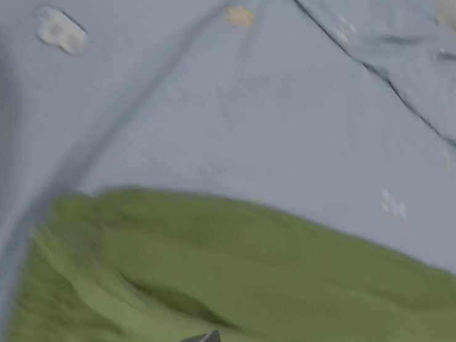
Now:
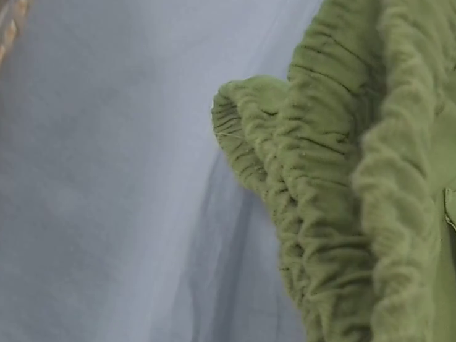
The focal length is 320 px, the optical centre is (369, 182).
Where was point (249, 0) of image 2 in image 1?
[86, 94]
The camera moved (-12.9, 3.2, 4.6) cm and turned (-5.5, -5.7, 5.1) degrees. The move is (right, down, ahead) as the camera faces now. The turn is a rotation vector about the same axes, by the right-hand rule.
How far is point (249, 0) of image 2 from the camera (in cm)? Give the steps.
In image 1: (86, 94)
Lens distortion: too large to triangulate
Depth by eye ≈ 14.9 cm
